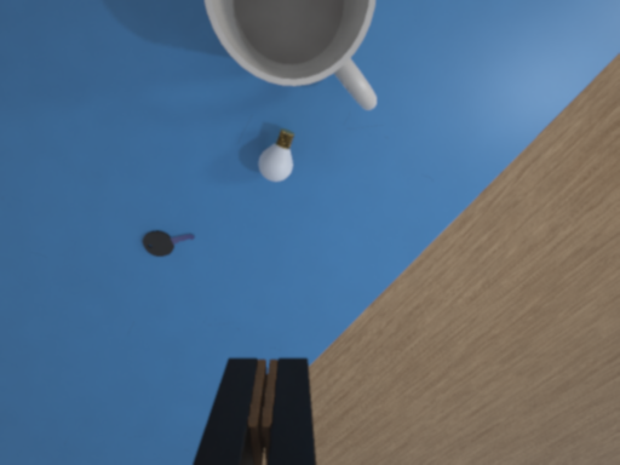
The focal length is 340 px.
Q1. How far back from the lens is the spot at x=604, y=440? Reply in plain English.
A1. Roughly 1817 millimeters.

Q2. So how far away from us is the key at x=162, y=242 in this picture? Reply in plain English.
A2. Roughly 307 millimeters from the viewpoint.

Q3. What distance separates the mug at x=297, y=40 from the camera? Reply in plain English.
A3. 230 millimeters.

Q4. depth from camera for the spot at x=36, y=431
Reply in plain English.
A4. That's 449 millimeters.

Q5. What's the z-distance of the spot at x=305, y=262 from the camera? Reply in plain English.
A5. It's roughly 332 millimeters from the lens.

